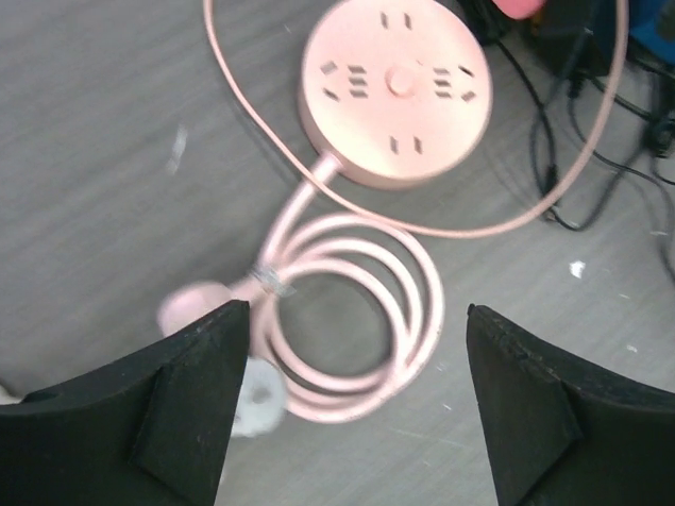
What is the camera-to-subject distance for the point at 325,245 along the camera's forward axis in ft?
0.80

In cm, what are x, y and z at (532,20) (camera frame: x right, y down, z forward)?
(11.9, -14.2, 27.3)

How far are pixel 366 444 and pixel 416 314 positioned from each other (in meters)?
0.08

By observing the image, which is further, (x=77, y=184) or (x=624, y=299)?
(x=624, y=299)

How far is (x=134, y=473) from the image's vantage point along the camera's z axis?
7.6 cm

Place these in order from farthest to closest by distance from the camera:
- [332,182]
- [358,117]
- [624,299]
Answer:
1. [624,299]
2. [332,182]
3. [358,117]

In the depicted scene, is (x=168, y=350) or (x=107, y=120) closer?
(x=168, y=350)

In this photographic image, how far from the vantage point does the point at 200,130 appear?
24.7cm

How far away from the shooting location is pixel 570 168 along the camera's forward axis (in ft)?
0.91

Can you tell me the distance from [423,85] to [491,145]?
0.207 ft

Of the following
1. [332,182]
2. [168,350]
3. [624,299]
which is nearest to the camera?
[168,350]

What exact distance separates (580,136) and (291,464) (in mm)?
259

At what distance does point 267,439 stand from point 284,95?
0.18 meters

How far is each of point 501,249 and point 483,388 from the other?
15.9cm

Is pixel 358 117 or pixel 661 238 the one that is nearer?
pixel 358 117

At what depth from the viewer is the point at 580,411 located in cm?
6.9

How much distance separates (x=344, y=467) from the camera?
0.25 m

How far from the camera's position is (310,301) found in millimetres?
250

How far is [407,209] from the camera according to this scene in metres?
0.26

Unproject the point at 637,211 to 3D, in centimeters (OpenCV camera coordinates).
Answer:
(19.3, -2.7, 28.3)

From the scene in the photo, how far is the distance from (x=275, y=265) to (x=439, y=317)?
0.10 metres

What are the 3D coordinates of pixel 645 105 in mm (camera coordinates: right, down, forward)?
(202, -96, 287)

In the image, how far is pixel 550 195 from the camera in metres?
0.27
